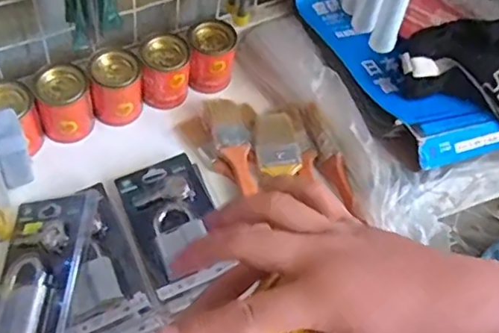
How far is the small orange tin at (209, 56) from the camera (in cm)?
62.5
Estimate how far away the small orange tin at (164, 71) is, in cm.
60.4
